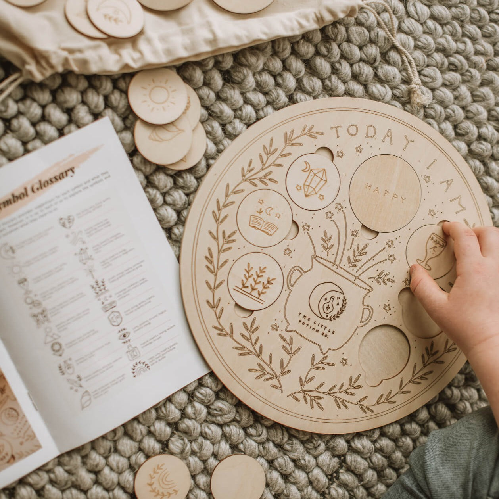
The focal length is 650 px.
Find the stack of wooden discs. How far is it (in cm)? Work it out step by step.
Location: (167, 119)
Edges: (148, 69), (185, 169)
Apparent size = √((185 − 148)² + (169 − 69)²) = 107 px
Actual size ≈ 9.0 cm
Depth = focal length × actual size ÷ apparent size = 650 × 9.0 ÷ 107 = 54.7 cm
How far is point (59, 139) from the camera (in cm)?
54.3
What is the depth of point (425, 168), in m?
0.589
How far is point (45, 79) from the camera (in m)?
0.538
